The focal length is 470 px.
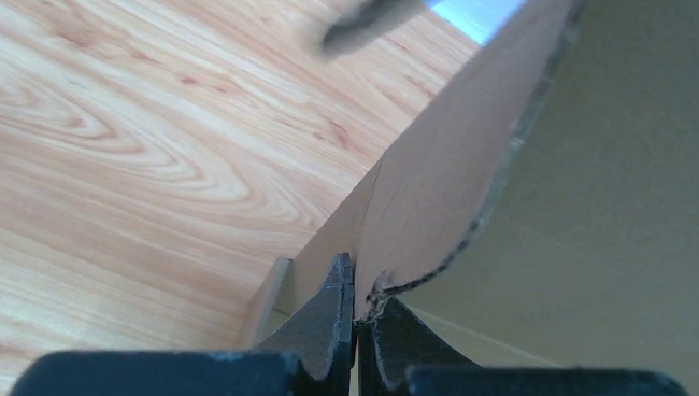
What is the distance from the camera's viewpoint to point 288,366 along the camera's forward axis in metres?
0.03

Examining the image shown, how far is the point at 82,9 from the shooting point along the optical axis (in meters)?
0.30

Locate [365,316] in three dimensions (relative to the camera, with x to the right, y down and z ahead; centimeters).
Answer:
(0.3, 2.5, 9.6)

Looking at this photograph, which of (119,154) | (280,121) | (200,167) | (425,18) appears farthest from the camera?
(425,18)

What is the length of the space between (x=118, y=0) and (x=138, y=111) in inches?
3.54

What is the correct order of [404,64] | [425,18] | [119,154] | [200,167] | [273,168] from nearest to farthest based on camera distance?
[119,154]
[200,167]
[273,168]
[404,64]
[425,18]

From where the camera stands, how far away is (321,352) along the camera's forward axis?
0.252 feet

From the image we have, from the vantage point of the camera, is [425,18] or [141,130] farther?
[425,18]

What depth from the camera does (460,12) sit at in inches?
21.50

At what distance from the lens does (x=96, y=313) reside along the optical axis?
8.76 inches

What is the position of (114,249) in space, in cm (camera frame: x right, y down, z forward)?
(-12.1, 2.6, 24.0)

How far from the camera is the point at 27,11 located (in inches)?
10.99

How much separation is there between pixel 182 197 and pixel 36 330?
9.8 cm

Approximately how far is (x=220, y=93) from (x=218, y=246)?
0.11 metres

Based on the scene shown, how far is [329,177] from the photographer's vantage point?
335mm

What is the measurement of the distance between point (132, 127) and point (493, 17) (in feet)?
1.42

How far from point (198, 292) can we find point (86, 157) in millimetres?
95

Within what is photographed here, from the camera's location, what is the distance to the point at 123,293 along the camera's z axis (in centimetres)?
23.2

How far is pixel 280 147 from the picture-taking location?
0.33 m

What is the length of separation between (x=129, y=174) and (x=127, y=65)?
0.08 m

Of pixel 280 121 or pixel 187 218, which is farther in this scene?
pixel 280 121

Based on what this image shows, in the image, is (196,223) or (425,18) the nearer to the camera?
(196,223)

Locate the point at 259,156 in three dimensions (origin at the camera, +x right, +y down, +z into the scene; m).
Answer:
(-0.060, -0.027, 0.314)
